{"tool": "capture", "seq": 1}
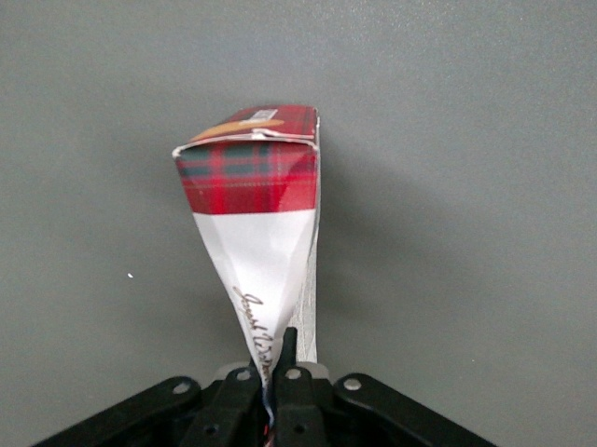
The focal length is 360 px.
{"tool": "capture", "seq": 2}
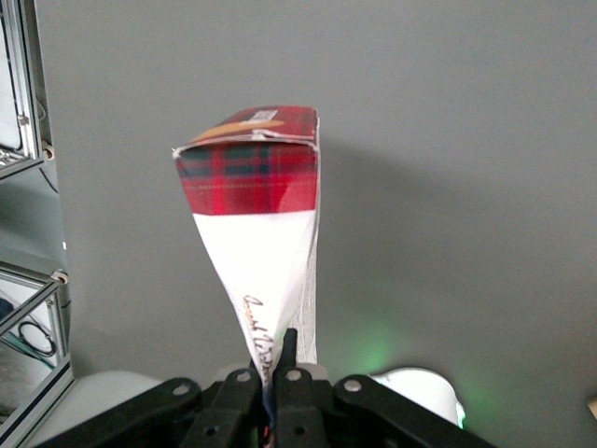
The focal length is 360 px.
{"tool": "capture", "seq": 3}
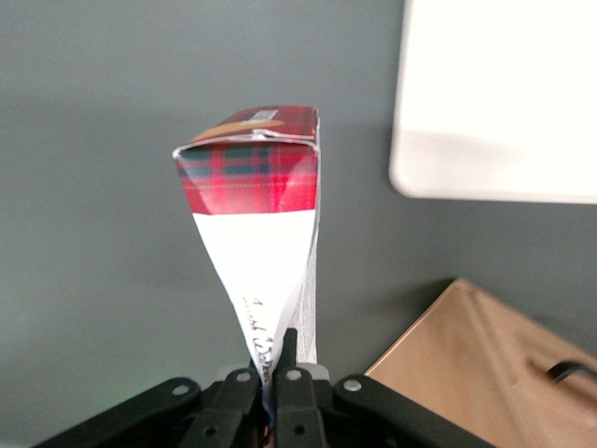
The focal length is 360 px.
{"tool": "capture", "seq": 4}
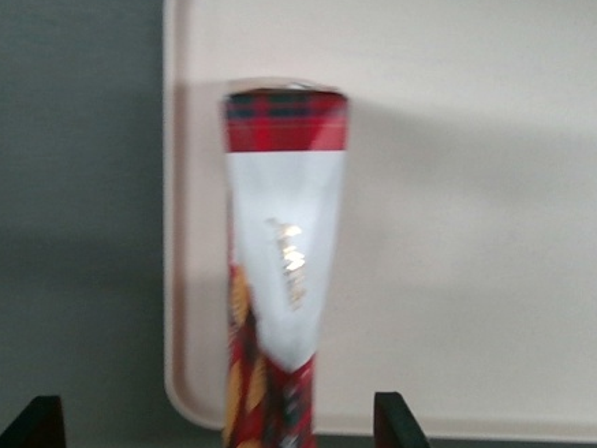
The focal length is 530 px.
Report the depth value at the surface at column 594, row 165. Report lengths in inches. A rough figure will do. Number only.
12

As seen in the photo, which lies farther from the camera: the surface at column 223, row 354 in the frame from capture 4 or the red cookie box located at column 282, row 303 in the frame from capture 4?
surface at column 223, row 354 in the frame from capture 4

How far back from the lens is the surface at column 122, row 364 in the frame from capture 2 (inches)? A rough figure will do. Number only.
30

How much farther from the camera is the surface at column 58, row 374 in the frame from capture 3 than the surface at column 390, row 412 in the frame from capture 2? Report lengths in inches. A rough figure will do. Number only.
23

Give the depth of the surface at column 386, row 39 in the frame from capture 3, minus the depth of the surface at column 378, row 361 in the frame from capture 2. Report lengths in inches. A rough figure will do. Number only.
-11

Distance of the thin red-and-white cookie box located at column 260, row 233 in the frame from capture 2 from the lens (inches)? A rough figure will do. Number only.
5

